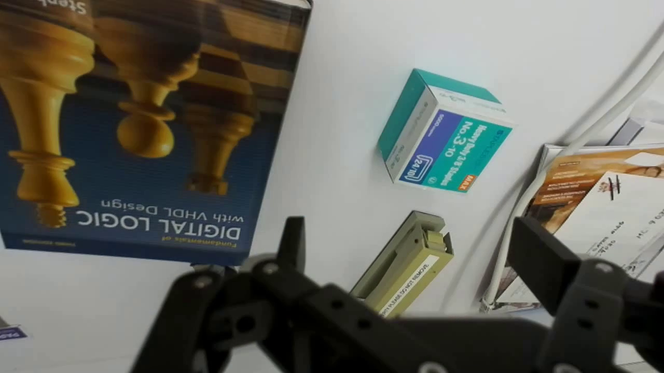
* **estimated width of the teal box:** 8.5cm
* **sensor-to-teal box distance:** 26.8cm
